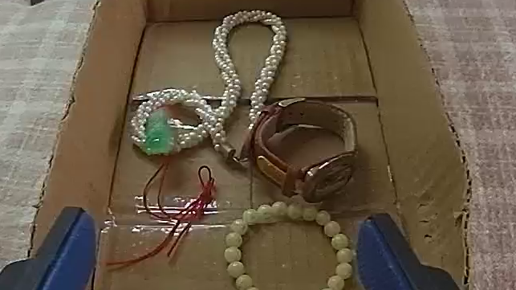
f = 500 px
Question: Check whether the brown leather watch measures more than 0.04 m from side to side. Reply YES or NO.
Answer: YES

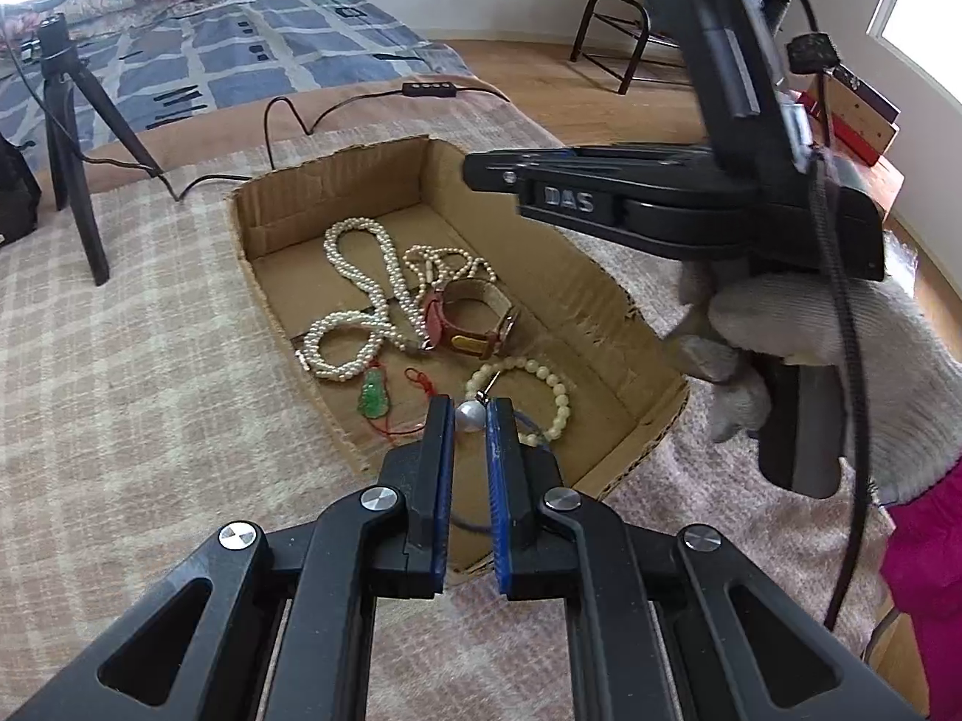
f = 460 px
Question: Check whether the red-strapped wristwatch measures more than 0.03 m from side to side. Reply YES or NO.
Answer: YES

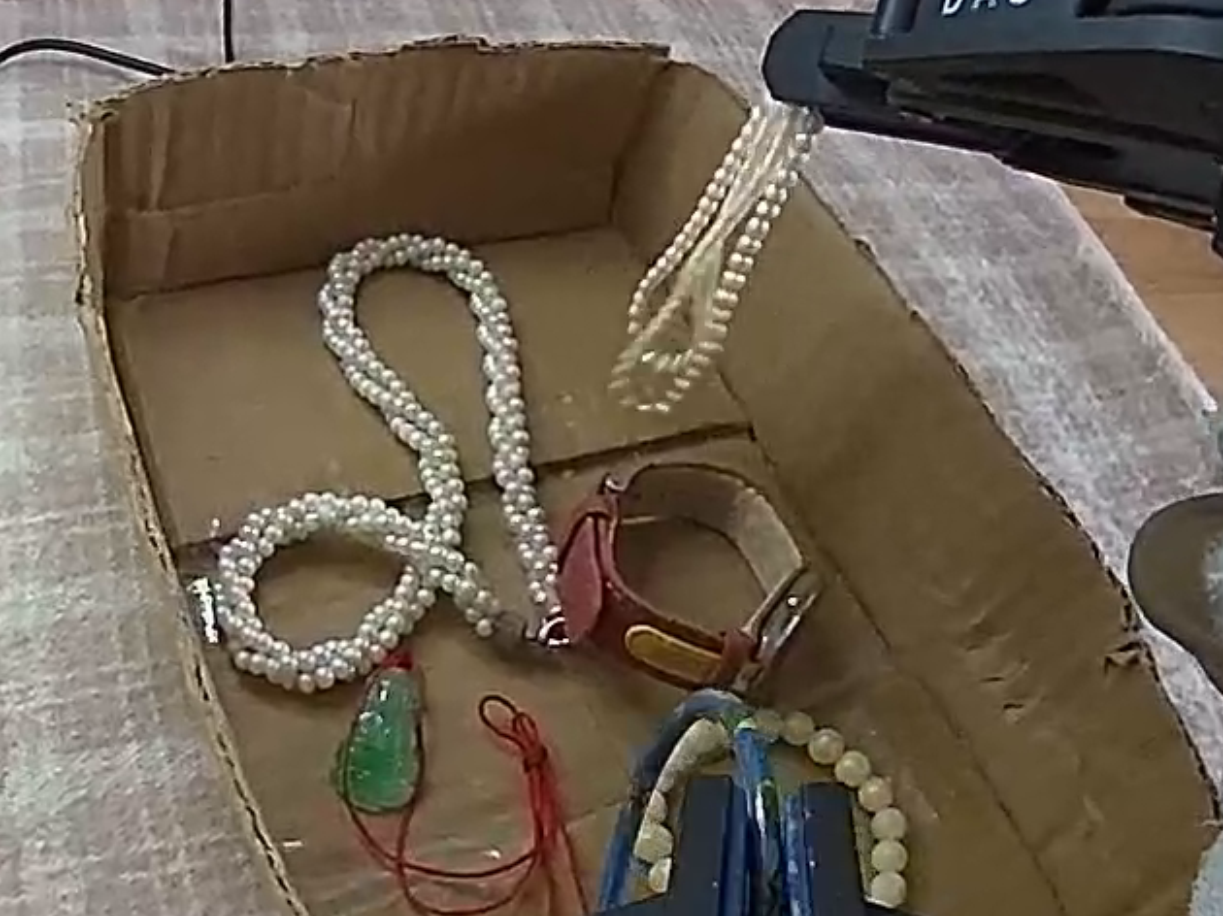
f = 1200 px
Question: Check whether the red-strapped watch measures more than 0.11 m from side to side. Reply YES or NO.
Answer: NO

